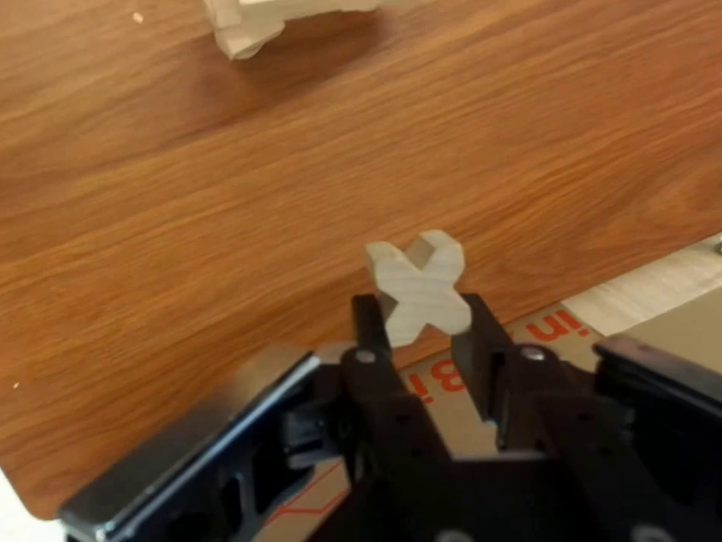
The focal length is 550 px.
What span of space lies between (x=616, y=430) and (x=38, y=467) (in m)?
0.372

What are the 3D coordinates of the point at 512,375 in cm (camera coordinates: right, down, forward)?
(3.4, 2.4, 12.8)

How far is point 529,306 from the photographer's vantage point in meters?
0.404

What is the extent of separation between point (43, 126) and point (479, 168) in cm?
26.6

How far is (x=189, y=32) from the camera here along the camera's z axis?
308mm

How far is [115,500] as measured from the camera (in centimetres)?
8.1

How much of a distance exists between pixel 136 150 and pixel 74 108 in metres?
0.039

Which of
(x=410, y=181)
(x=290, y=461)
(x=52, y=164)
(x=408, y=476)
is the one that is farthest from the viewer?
(x=410, y=181)

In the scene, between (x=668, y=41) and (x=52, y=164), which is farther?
(x=668, y=41)

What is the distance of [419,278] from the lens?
15.6 cm

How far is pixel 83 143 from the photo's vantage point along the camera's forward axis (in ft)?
1.015

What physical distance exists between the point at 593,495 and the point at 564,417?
0.073 feet

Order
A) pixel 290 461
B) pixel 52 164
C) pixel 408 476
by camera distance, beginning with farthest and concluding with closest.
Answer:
pixel 52 164 > pixel 290 461 > pixel 408 476

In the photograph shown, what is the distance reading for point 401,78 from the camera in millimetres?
343

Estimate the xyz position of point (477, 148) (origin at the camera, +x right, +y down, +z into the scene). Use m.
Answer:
(0.076, -0.080, 0.366)

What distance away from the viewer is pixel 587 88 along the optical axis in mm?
373

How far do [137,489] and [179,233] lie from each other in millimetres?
269

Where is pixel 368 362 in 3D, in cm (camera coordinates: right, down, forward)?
(0.2, 2.1, 12.4)

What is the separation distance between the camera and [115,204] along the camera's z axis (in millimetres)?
321

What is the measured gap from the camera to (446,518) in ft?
0.243

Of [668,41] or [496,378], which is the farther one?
[668,41]

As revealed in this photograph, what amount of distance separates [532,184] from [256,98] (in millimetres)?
191

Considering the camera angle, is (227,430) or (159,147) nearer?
(227,430)
